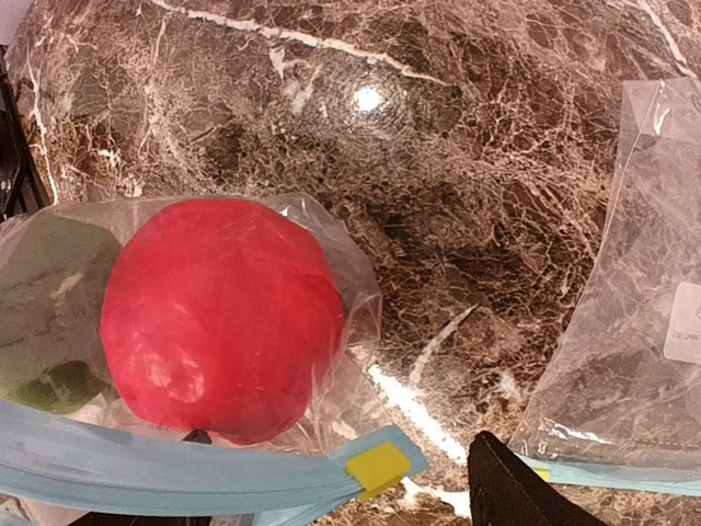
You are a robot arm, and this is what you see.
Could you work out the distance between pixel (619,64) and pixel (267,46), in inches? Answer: 6.9in
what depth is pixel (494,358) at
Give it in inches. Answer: 5.8in
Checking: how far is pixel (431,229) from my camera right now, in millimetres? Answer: 153mm
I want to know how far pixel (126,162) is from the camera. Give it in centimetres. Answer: 21.4cm
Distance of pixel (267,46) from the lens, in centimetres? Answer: 17.5cm
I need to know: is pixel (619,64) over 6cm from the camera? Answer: yes
